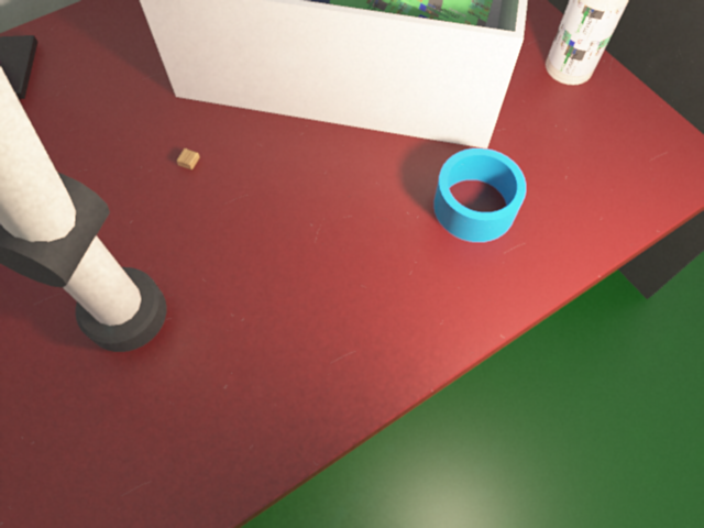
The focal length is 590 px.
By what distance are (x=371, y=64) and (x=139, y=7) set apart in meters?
0.402

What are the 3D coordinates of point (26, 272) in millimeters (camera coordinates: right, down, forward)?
(-253, 6, 462)

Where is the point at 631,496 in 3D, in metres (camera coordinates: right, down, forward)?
(0.548, 0.455, 1.159)

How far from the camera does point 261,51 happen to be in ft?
2.165

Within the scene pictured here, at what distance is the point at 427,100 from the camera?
67.4 cm

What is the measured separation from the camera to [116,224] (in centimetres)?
67.6

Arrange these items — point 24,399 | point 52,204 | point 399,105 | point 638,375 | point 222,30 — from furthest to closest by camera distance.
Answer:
1. point 638,375
2. point 399,105
3. point 222,30
4. point 24,399
5. point 52,204

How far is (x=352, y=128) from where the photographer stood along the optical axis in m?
0.739

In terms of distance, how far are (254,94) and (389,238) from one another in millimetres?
248

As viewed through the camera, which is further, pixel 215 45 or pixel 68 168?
pixel 68 168

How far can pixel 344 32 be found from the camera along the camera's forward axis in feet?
2.007

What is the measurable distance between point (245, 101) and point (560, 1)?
714 mm

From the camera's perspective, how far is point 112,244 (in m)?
0.665

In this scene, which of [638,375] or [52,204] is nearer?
[52,204]

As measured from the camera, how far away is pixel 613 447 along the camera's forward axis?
47.26 inches

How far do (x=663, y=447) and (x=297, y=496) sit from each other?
74.5 centimetres

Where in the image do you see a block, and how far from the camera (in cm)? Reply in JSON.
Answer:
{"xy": [188, 158], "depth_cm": 70.5}

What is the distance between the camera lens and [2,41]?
0.785 m
